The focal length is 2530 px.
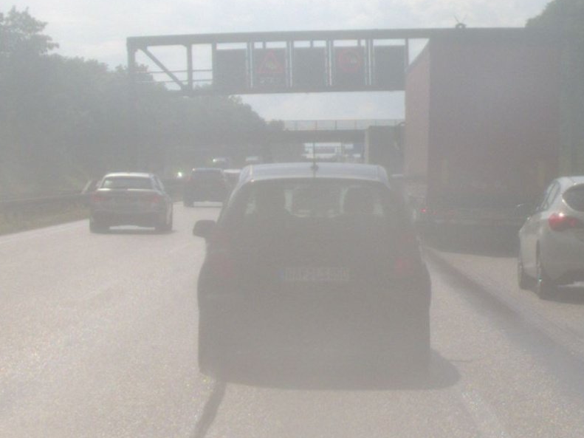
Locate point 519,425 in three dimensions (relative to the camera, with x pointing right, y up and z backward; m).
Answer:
(1.35, -1.22, -15.03)

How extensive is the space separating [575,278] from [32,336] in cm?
860

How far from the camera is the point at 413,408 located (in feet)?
53.0

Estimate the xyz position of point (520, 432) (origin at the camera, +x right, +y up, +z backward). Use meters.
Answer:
(1.33, -1.24, -14.74)

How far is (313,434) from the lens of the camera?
14.5m

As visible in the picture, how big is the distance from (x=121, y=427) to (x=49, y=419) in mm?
765

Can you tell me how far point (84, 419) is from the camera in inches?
607

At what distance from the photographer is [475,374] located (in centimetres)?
1870

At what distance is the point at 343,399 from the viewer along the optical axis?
1668cm

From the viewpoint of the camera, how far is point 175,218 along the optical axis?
60.8 meters

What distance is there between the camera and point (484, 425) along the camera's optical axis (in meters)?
15.1

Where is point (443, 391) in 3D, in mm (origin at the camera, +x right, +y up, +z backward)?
(1045, -1186, -17434)

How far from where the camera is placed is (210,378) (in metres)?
18.0

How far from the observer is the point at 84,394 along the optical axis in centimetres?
1702

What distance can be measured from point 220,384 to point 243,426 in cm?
289
